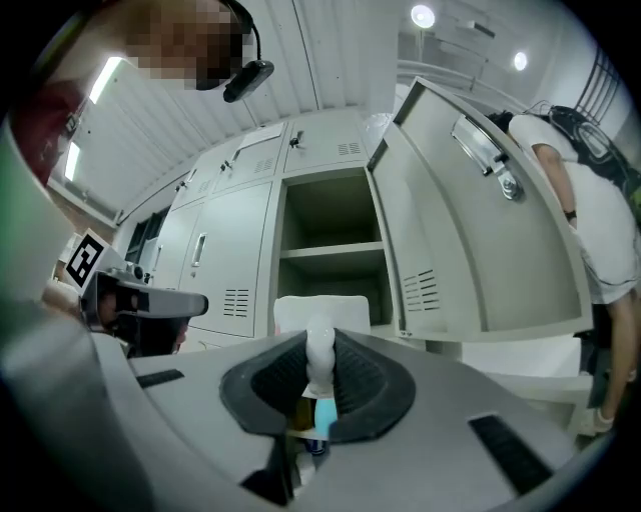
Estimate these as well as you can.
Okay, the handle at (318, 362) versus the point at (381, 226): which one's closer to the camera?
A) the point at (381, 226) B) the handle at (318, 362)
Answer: B
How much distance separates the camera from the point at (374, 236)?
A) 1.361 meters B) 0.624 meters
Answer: B
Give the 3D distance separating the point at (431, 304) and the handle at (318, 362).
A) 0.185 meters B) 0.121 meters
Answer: A
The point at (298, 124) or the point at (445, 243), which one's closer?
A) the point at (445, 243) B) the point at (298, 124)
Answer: A
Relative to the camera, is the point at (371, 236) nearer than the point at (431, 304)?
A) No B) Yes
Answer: A
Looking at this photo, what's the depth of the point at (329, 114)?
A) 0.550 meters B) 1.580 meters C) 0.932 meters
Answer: A
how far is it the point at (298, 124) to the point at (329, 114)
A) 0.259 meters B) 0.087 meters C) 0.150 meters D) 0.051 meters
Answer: C
